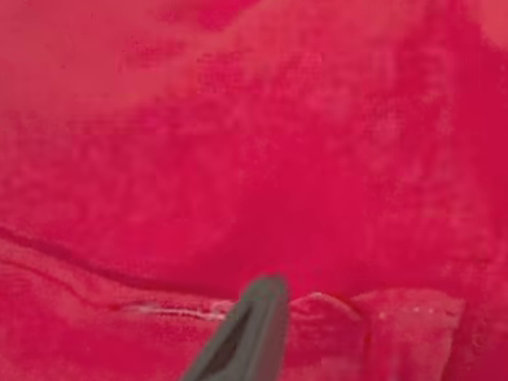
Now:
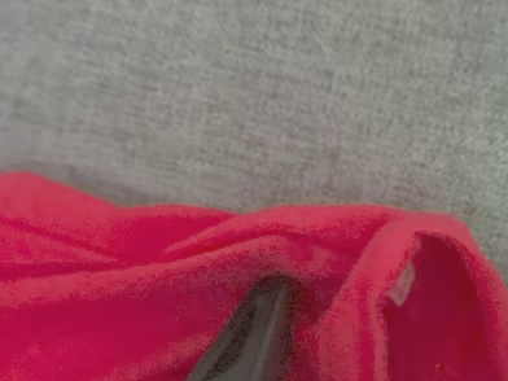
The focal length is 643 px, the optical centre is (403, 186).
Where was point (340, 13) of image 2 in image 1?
out of view
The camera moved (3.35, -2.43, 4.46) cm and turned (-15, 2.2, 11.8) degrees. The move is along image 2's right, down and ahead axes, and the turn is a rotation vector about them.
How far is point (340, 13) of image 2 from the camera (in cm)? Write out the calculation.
Same point in image 1: out of view, so can't triangulate
Estimated depth ≈ 10.5 cm
